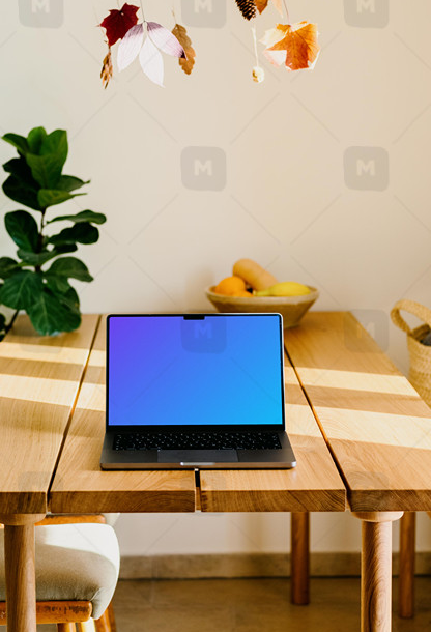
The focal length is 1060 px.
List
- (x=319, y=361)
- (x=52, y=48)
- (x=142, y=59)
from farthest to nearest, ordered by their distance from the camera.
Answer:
1. (x=52, y=48)
2. (x=319, y=361)
3. (x=142, y=59)

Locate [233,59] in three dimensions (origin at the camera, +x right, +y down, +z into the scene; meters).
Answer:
(0.05, -0.71, 2.95)

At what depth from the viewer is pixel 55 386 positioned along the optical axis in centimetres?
223

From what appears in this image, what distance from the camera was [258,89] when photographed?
117 inches

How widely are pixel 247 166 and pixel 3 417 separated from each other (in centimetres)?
126

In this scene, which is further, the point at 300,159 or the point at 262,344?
the point at 300,159

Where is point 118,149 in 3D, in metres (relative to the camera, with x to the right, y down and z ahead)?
(-0.27, -0.47, 2.98)

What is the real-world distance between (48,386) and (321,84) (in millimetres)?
1271

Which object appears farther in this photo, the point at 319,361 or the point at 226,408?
the point at 319,361

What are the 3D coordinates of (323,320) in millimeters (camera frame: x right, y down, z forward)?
(293, 13, 2892)

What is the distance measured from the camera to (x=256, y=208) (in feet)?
9.94

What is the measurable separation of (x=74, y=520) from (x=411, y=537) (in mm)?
1019

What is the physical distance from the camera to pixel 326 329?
2.78m

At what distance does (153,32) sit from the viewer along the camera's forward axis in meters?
1.65

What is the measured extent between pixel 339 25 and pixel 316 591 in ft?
5.27

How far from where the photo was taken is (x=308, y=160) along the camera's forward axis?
3013 mm

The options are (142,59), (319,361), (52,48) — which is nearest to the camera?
(142,59)

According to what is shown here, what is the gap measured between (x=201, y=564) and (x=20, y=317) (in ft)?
3.01

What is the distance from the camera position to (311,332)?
276cm

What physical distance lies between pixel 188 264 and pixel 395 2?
3.02 feet

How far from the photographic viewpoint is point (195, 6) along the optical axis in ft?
9.58

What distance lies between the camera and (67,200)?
2857 millimetres
